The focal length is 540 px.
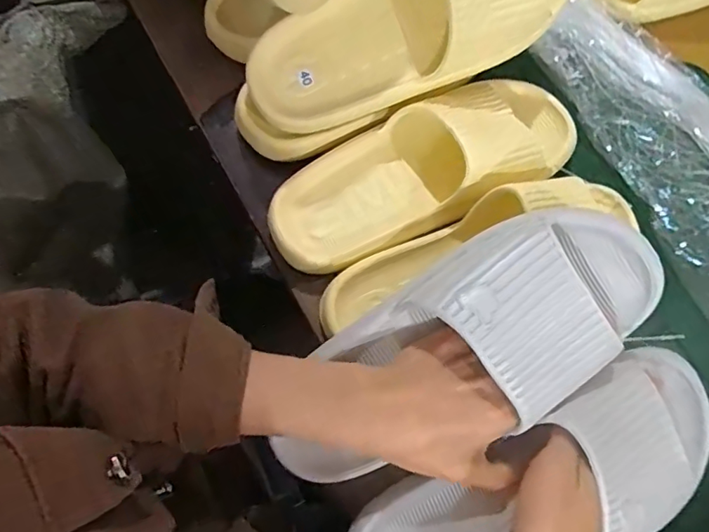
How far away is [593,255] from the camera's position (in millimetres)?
345

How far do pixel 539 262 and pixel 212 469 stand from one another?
0.292 meters

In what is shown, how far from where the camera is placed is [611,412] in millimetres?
337

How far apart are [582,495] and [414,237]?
0.202 meters

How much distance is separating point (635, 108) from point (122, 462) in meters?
0.469

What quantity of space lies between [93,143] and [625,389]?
476 mm

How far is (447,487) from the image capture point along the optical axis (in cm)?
35.6

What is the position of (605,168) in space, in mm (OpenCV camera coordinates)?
(211, -82, 453)

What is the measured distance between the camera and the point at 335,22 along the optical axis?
1.273 ft

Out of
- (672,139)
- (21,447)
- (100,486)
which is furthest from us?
(672,139)

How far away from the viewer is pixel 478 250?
338 millimetres

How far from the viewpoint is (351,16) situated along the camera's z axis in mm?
388

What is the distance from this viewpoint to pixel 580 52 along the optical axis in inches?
17.88

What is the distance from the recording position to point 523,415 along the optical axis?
31.7 cm

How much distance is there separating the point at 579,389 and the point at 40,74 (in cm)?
45.9

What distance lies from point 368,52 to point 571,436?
0.298m

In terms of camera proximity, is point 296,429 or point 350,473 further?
point 350,473

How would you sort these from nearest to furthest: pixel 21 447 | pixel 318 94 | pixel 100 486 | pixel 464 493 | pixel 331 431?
1. pixel 21 447
2. pixel 100 486
3. pixel 331 431
4. pixel 464 493
5. pixel 318 94

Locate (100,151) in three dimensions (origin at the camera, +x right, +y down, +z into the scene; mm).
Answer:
(-238, -107, 504)

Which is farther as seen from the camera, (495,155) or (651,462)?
(495,155)

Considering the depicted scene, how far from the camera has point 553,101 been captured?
1.441 ft

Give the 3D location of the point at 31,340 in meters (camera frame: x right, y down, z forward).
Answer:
(-0.184, 0.042, 0.307)
